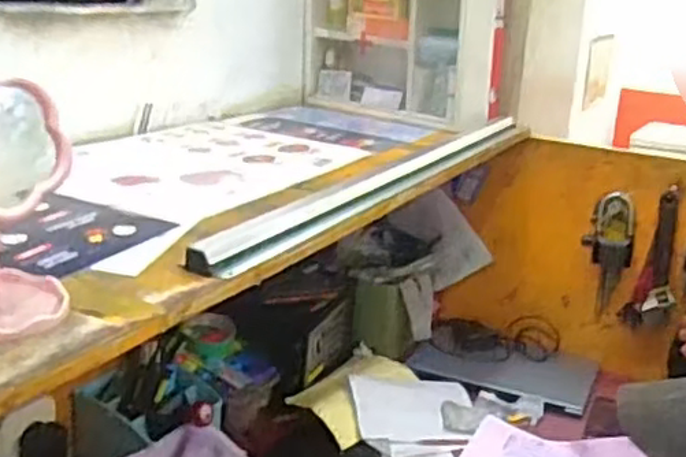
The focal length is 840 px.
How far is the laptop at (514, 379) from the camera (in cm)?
150.9
